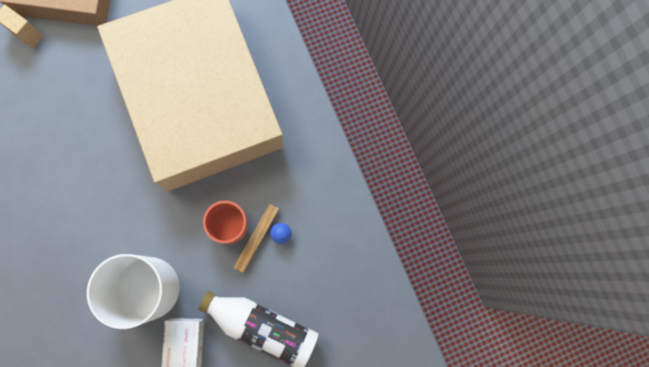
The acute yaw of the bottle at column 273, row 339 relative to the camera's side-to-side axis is 25 degrees.
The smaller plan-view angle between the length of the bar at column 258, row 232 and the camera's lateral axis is 61 degrees.
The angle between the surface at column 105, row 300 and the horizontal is 90 degrees.
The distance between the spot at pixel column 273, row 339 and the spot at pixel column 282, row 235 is 14.9 cm.
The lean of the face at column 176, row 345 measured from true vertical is 90 degrees.
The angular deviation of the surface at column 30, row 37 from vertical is 0 degrees.
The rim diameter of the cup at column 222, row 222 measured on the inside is 5.5 cm.
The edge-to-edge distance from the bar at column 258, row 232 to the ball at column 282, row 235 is 0.6 cm.
